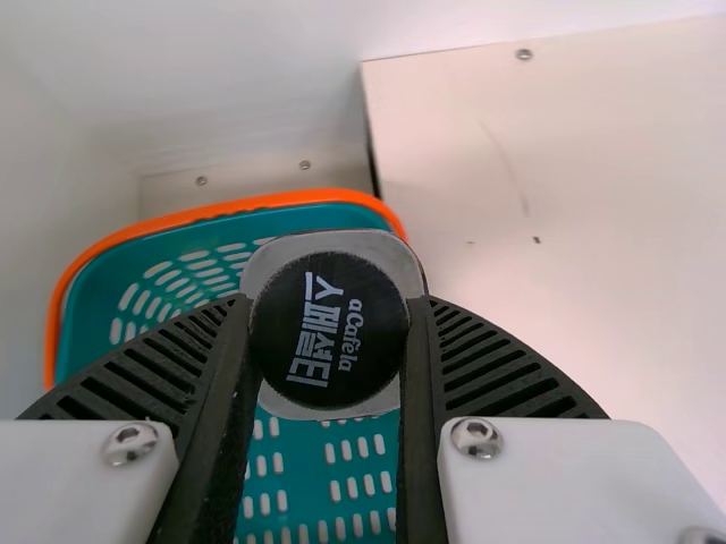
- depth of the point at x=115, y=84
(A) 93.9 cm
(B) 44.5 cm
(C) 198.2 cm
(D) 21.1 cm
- B
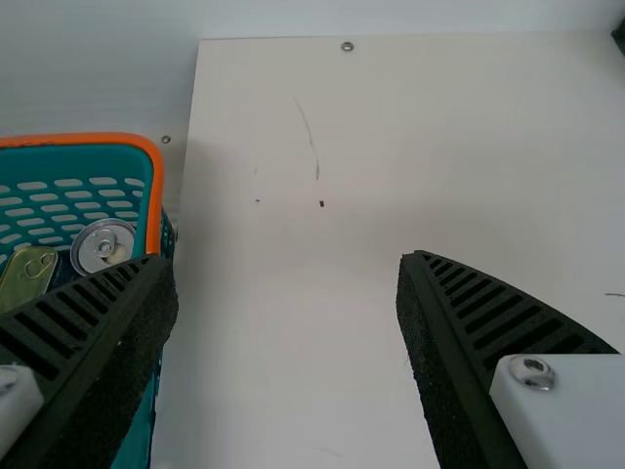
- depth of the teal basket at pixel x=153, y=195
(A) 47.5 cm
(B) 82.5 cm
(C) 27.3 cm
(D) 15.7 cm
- C
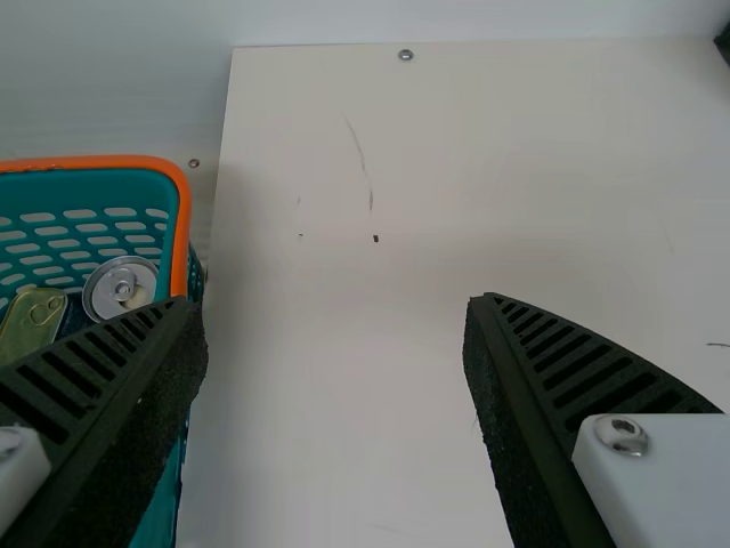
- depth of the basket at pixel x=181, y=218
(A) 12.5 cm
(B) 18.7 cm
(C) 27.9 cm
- C
